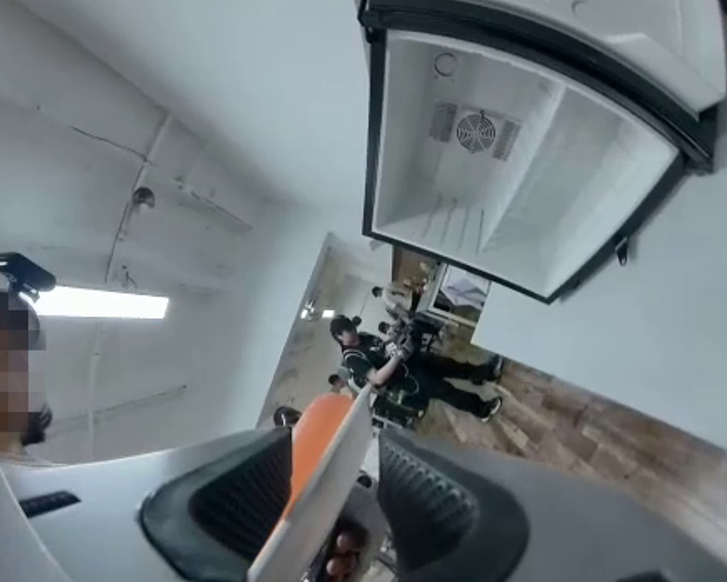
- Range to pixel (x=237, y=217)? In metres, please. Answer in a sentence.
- From where the picture was taken, pixel (x=237, y=217) is about 2.62m away.
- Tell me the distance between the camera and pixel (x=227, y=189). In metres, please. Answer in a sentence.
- The distance from the camera to pixel (x=227, y=189) is 2.33m.
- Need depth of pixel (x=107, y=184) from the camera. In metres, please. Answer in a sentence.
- The image puts pixel (x=107, y=184) at a depth of 1.15m.
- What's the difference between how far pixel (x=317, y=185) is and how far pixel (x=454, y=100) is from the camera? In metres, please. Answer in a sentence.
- The depth of pixel (x=317, y=185) exceeds that of pixel (x=454, y=100) by 1.77m.
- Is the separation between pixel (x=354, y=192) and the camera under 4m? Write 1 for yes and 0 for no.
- 1
